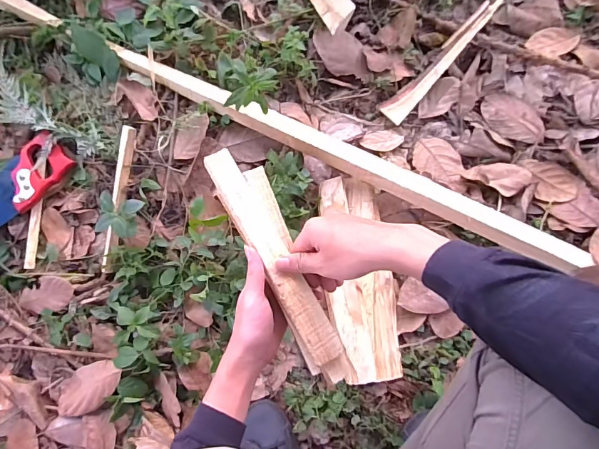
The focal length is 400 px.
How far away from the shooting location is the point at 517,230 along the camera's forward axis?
65.6 centimetres

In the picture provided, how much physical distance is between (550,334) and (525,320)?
18 millimetres

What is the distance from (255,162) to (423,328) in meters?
0.414

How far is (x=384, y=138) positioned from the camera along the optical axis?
0.776 metres

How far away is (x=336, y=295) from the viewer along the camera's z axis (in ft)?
2.260

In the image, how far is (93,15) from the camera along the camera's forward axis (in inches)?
29.12

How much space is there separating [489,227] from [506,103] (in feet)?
0.902

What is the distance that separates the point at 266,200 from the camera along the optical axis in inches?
18.47

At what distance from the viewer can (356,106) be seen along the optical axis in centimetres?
78.6

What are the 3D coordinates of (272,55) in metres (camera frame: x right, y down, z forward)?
(-0.053, -0.302, 0.757)

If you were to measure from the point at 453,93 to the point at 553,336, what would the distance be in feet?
1.977

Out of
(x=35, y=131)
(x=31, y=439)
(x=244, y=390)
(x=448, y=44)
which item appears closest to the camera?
(x=244, y=390)

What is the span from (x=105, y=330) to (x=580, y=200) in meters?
0.847

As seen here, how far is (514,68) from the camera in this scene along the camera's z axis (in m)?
0.808

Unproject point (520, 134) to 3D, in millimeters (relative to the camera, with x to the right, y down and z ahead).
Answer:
(394, -157, 769)

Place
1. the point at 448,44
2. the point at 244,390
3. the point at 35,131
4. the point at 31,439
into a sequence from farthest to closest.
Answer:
the point at 448,44
the point at 35,131
the point at 31,439
the point at 244,390

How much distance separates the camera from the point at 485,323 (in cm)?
31.5

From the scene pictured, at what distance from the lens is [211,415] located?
41.6 cm

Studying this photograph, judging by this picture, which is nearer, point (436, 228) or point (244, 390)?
point (244, 390)

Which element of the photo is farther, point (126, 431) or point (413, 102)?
point (413, 102)

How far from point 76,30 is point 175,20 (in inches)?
6.80

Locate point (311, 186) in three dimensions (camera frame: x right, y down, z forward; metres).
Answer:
(0.021, -0.067, 0.759)

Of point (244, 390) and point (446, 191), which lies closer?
point (244, 390)
